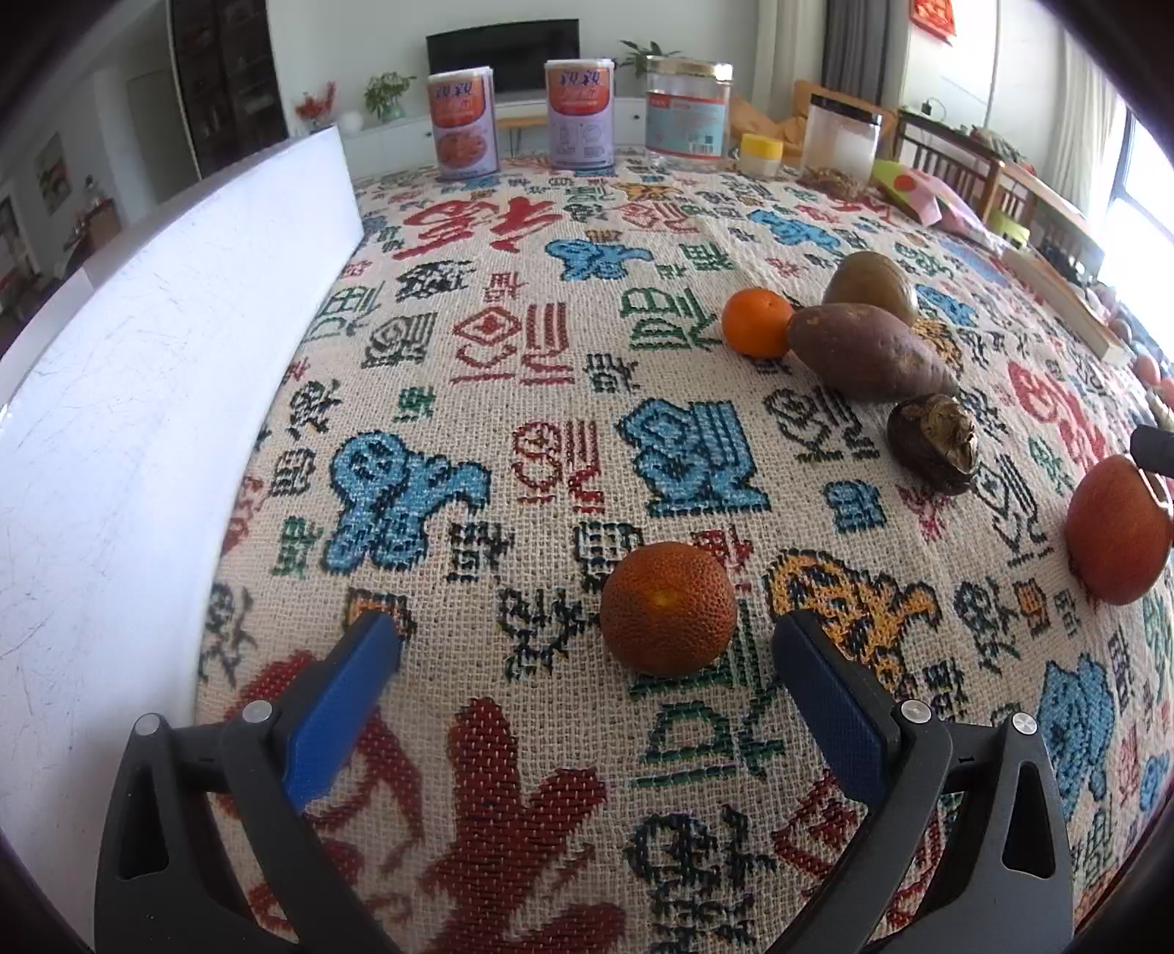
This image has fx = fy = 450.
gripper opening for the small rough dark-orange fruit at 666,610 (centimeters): 3.1
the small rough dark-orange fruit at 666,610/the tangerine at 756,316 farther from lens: tangerine
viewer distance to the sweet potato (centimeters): 13.8
